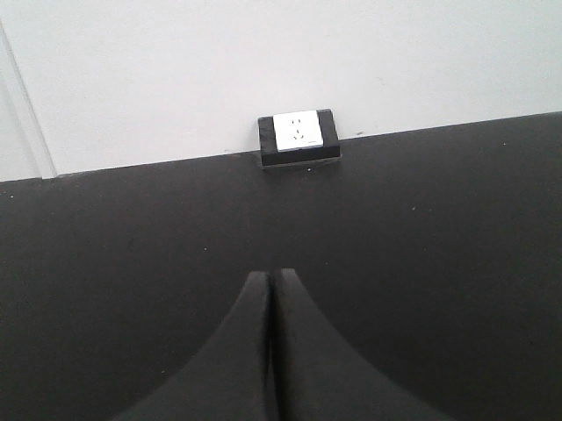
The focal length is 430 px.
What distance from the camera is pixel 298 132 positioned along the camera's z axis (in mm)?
805

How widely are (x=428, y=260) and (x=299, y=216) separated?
0.193m

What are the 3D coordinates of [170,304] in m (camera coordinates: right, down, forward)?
(-0.113, 0.128, 0.482)

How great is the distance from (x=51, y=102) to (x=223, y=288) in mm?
558

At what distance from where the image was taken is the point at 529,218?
1.798 ft

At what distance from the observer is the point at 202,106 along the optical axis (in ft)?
2.739

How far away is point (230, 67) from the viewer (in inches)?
31.59

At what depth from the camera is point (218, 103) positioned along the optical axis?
0.833 metres

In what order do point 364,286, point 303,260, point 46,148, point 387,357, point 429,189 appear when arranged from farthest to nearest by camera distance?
point 46,148 → point 429,189 → point 303,260 → point 364,286 → point 387,357

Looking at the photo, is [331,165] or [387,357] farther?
[331,165]

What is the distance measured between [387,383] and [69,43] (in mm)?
853

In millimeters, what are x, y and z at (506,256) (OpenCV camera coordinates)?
(267, 74, 488)

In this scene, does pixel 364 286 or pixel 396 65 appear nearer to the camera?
pixel 364 286

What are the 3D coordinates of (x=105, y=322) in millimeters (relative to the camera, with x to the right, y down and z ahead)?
(-180, 143, 468)

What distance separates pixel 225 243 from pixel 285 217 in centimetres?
10.0

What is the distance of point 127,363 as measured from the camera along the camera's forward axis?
1.356ft

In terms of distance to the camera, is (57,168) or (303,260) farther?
(57,168)

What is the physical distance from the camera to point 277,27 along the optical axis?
2.536ft

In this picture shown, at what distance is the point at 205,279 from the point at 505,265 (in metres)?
0.340

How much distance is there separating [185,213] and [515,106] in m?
0.683

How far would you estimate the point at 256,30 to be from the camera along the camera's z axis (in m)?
0.774

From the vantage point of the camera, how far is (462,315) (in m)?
0.417

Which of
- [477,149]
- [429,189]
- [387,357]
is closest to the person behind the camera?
[387,357]
